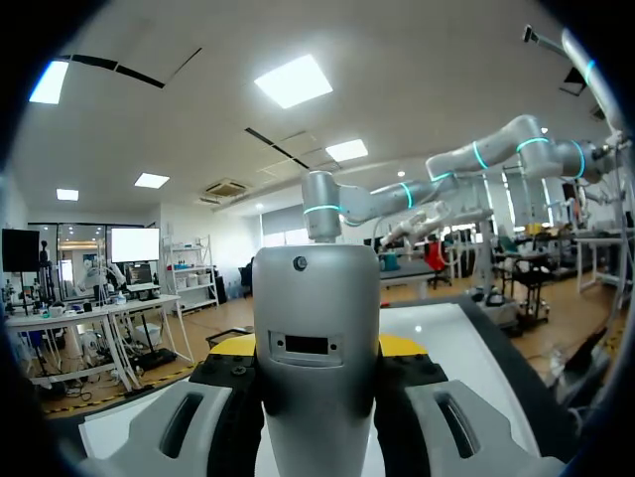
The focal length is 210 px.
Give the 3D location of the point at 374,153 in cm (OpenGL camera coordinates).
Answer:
(94.6, 166.4, -346.8)

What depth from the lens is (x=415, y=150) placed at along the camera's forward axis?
10.938 feet

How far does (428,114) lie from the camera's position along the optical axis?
219.3cm

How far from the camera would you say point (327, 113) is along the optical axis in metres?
2.216

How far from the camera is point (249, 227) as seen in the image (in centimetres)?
598.8

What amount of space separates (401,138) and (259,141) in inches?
86.60

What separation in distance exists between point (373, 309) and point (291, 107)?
2.534 metres

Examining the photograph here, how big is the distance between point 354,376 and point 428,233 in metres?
1.730

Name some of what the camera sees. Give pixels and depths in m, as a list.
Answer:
- grey cylindrical inspection probe [316, 299]: 0.073 m

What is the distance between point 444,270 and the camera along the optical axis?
158.89 inches

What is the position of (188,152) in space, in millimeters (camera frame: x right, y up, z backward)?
(-1925, 1334, -2351)

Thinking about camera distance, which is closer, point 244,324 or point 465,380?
point 465,380

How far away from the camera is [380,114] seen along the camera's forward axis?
227.9 cm

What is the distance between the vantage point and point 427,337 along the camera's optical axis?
436 mm

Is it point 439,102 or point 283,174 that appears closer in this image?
point 439,102

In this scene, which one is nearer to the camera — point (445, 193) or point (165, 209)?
point (445, 193)

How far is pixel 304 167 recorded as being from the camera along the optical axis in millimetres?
3790

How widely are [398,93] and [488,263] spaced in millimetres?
2116
